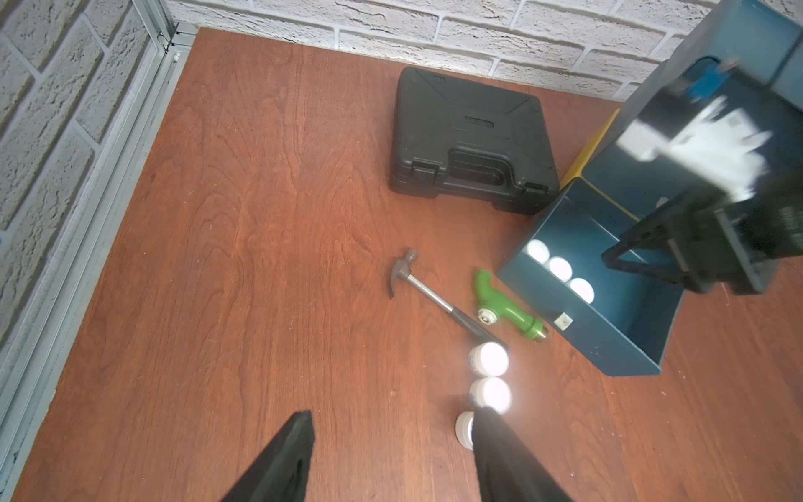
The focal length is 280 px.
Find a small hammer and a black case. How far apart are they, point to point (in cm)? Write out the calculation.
Small hammer: pixel (483, 335), depth ~ 34.0 cm
Black case: pixel (469, 138), depth ~ 38.4 cm
Difference in the image plane ~ 24.1 cm
Depth difference = 38.4 - 34.0 = 4.4 cm
Total distance = sqrt(difference in the image plane**2 + depth difference**2) = sqrt(24.1**2 + 4.4**2) = 24.5 cm
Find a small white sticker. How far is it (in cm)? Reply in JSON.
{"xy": [564, 319], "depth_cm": 34.2}
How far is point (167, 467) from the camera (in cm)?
25.3
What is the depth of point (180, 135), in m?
0.39
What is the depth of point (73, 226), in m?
0.34
